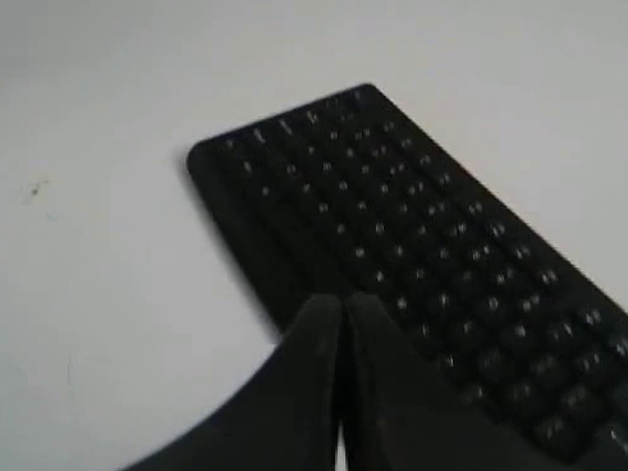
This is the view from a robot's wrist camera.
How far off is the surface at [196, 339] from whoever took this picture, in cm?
31.1 centimetres.
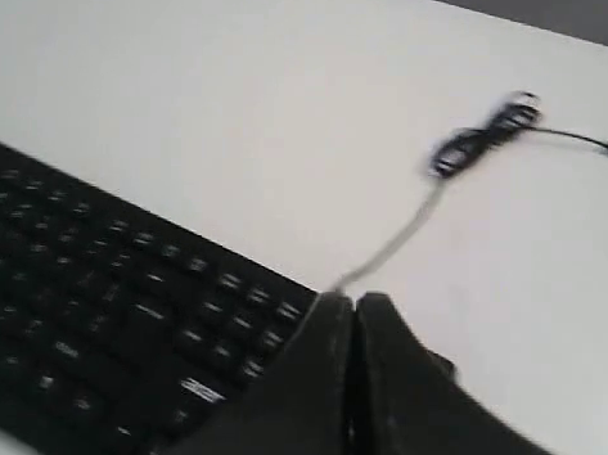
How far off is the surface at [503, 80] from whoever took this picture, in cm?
49.2 centimetres.
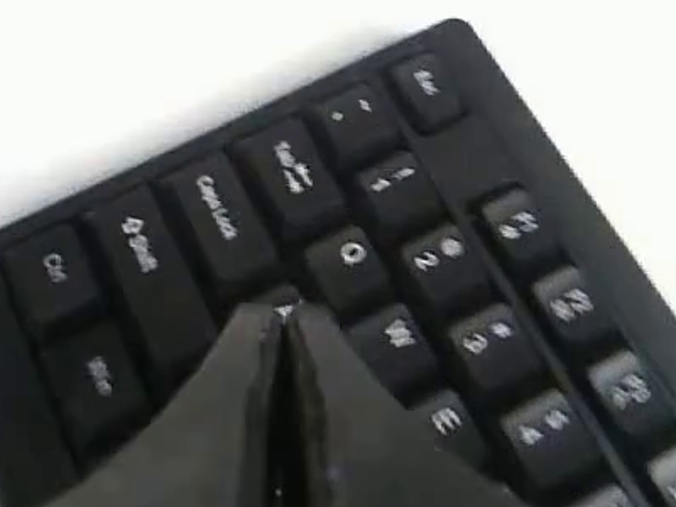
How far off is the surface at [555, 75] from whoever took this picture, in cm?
21.1 centimetres.
